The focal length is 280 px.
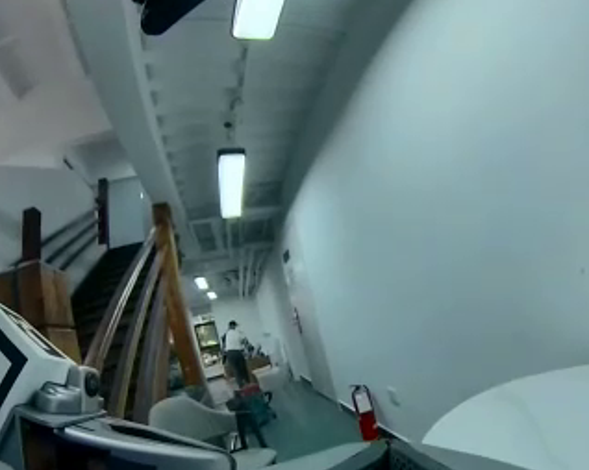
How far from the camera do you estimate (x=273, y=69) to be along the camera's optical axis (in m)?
1.864

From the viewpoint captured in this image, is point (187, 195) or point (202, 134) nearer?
point (202, 134)

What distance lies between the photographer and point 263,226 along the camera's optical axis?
436.9 cm

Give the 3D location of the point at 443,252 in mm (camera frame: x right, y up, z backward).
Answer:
(537, -47, -938)

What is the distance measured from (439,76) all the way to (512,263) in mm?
713

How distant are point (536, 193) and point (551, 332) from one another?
38.5 cm

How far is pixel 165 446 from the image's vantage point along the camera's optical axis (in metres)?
0.140

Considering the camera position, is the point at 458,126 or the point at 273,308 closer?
the point at 458,126

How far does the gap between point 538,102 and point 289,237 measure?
291.8 centimetres

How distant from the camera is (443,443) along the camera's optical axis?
324 millimetres

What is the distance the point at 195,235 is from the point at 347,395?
283.1 cm

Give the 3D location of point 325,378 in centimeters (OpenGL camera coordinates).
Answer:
(27.3, -159.3, -290.9)

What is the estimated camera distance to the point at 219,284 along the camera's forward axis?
4.910 meters

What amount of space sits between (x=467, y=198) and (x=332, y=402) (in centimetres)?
279.9

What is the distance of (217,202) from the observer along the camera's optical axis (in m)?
3.600

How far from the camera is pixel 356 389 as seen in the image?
164.0cm

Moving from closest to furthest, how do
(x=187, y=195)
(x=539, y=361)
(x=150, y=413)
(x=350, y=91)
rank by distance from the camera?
(x=539, y=361), (x=150, y=413), (x=350, y=91), (x=187, y=195)

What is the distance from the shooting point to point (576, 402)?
251 millimetres

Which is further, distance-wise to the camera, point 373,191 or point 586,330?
point 373,191

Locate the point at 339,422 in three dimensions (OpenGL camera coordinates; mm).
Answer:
(314, -1660, -2146)

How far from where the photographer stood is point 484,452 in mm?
257

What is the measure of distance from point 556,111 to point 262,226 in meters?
4.014

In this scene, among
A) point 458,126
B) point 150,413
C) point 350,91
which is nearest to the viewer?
point 458,126
